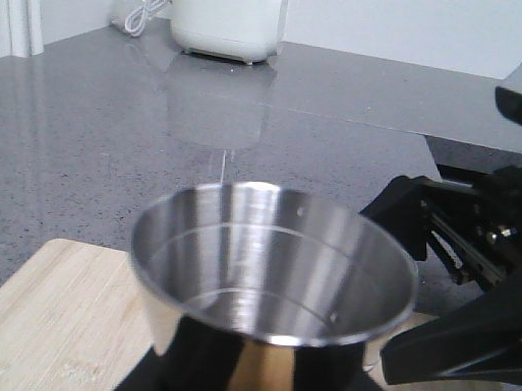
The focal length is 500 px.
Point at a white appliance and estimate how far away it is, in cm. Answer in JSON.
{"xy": [234, 29], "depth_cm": 89.1}
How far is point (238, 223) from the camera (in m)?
0.11
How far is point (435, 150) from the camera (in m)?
0.72
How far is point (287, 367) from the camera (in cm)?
7.1
